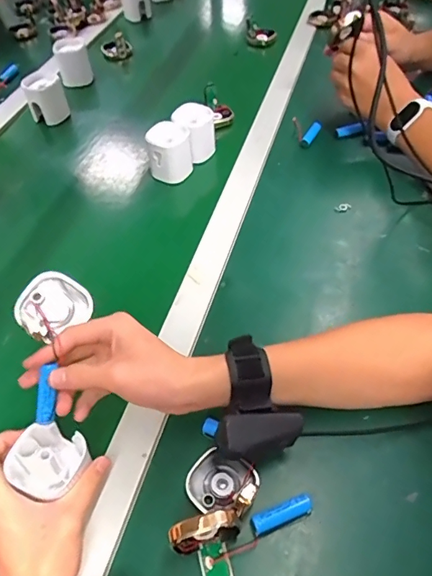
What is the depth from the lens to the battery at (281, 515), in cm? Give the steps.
Edge pixels: (251, 528), (311, 501)
True span parallel to the image plane ≈ 5.3 cm
Span in pixels = √((311 − 251)² + (528 − 501)²) = 66 px
Focal length ≈ 450 px
Distance = focal length × true span ÷ span in pixels = 450 × 5.3 ÷ 66 = 36.1 cm
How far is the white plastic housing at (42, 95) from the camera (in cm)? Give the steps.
Edge pixels: (36, 71), (57, 125)
True span parallel to the image plane ≈ 9.9 cm
Span in pixels = √((57 − 36)² + (125 − 71)²) = 58 px
Distance = focal length × true span ÷ span in pixels = 450 × 9.9 ÷ 58 = 76.8 cm
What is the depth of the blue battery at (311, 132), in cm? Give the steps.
Edge pixels: (319, 122), (302, 145)
True span parallel to the image plane ≈ 4.5 cm
Span in pixels = √((319 − 302)² + (145 − 122)²) = 29 px
Distance = focal length × true span ÷ span in pixels = 450 × 4.5 ÷ 29 = 69.8 cm
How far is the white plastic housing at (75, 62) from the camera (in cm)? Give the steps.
Edge pixels: (66, 37), (80, 87)
True span parallel to the image plane ≈ 9.7 cm
Span in pixels = √((80 − 66)² + (87 − 37)²) = 52 px
Distance = focal length × true span ÷ span in pixels = 450 × 9.7 ÷ 52 = 83.9 cm
